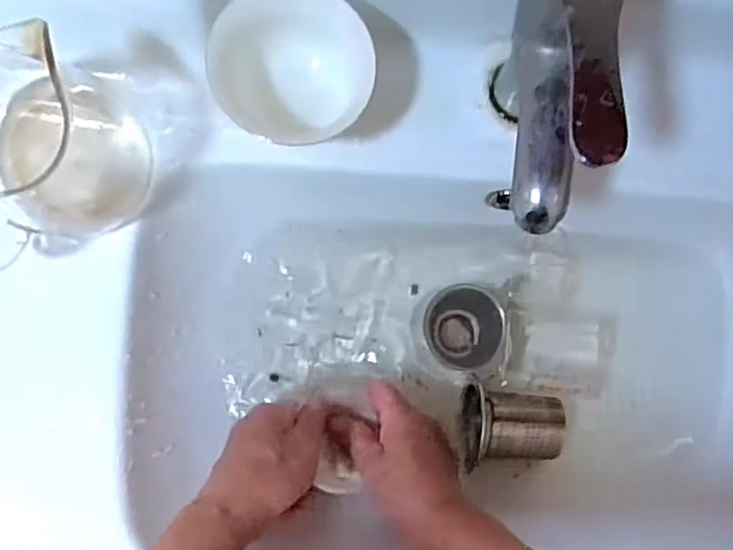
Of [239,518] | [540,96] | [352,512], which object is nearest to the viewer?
[540,96]

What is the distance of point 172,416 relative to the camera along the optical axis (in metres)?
0.488

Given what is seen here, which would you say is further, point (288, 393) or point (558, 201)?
point (288, 393)

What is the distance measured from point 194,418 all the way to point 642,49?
40.0 centimetres

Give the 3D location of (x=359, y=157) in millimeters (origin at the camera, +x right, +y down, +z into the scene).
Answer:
(-1, -76, 472)

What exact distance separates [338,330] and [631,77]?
285 mm

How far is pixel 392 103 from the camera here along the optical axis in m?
0.466

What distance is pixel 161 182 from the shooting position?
0.465 meters

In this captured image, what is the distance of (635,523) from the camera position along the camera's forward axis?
0.509 meters

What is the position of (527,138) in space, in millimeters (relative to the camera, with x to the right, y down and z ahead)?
(84, -68, 350)

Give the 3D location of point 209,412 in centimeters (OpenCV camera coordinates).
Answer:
(-11.2, 10.3, 50.8)

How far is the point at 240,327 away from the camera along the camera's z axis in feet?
1.746

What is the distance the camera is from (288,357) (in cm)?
54.0

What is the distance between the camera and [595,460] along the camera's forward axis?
528 millimetres

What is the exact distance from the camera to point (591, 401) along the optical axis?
53.9cm

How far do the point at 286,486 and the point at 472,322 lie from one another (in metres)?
0.217

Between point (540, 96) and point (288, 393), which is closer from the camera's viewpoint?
point (540, 96)

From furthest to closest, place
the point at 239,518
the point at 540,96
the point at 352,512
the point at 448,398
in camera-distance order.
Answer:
the point at 448,398
the point at 352,512
the point at 239,518
the point at 540,96

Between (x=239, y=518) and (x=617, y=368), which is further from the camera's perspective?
(x=617, y=368)

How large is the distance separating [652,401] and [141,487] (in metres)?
0.393

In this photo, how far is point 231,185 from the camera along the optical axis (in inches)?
20.64

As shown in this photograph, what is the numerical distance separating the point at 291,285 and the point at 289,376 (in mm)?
72

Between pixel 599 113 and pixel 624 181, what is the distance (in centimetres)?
19.6
